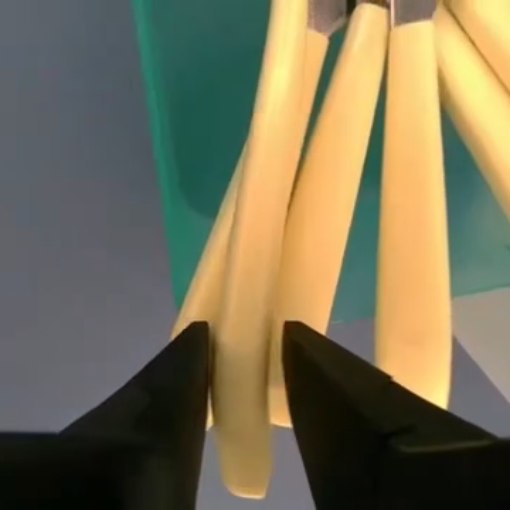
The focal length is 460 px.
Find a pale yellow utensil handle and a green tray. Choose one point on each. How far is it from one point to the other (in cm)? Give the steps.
Pale yellow utensil handle: pixel (412, 257), depth ≈ 12.1 cm
Green tray: pixel (201, 36), depth ≈ 15.2 cm
Gap in the image plane ≈ 9.3 cm
Depth gap = 15.2 - 12.1 = 3.1 cm
Straight-line distance = sqrt(gap in the image plane^2 + depth gap^2) = sqrt(9.3^2 + 3.1^2) = 9.8 cm
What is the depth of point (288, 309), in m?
0.124
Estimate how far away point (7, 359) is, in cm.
20.0
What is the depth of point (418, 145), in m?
0.123
